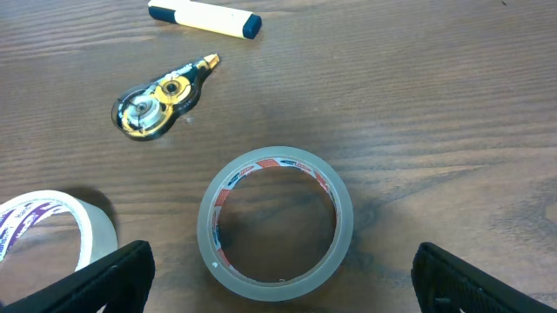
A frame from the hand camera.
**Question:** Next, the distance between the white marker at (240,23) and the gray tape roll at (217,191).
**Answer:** About 6.2 inches.

